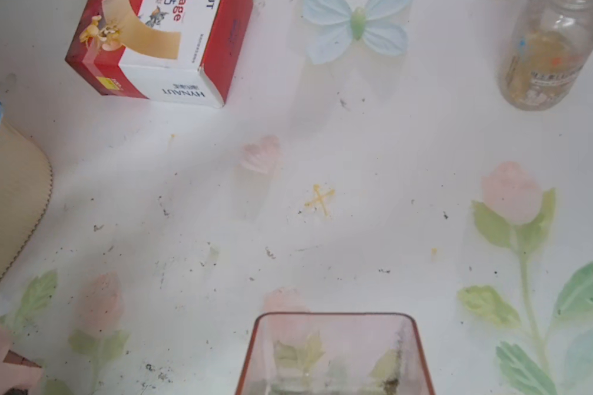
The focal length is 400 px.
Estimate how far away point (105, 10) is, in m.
0.343
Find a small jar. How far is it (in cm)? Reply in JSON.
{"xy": [564, 18], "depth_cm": 23.0}
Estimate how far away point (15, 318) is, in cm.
33.8
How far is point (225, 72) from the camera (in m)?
0.343
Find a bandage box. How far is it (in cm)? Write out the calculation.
Pixel: (160, 33)
Edges: (81, 18), (243, 35)
Size in pixels = √((243 − 81)² + (35 − 18)²) = 163 px
Actual size ≈ 14.0 cm
Depth = focal length × actual size / size in pixels = 400 × 14.0 / 163 = 34.4 cm
